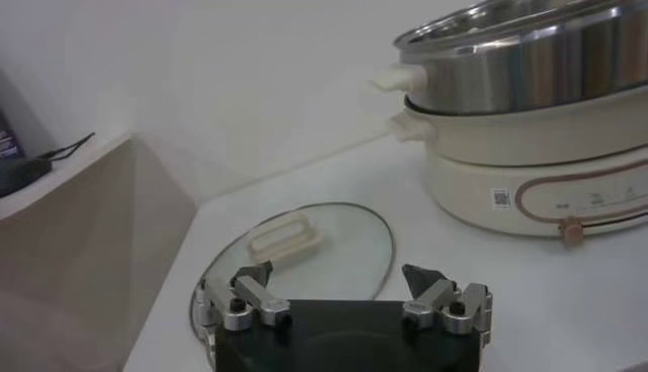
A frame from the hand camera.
(1) Depth estimate for the spot at pixel (x=567, y=182), please. (in mm) No need to be exact.
Solution: The depth is 296 millimetres.
(2) Depth estimate for the spot at pixel (x=199, y=33), please. (in mm) No need to be exact.
Solution: The depth is 618 millimetres.
(3) Depth estimate for the spot at pixel (x=574, y=305), please. (in mm) No need to be exact.
Solution: The depth is 277 millimetres.
(4) Depth estimate for the spot at pixel (x=185, y=222), please. (in mm) No need to be exact.
Solution: The depth is 777 millimetres.
(5) Depth estimate for the spot at pixel (x=257, y=62), please. (in mm) No need to be exact.
Solution: The depth is 650 millimetres.
(6) Depth estimate for the spot at pixel (x=443, y=29), please. (in mm) No need to be exact.
Solution: The depth is 452 millimetres.
